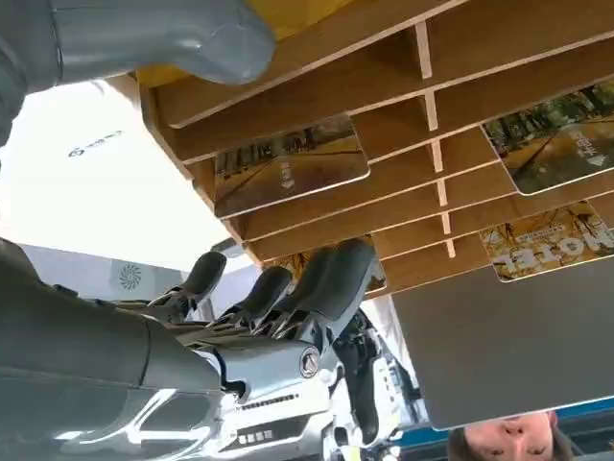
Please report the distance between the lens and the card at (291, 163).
5.8 in
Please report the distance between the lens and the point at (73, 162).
9.1 in
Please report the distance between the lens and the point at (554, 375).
12.1 in
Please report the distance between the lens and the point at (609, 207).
9.2 in
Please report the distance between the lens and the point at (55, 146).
8.2 in
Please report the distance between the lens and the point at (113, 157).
9.4 in
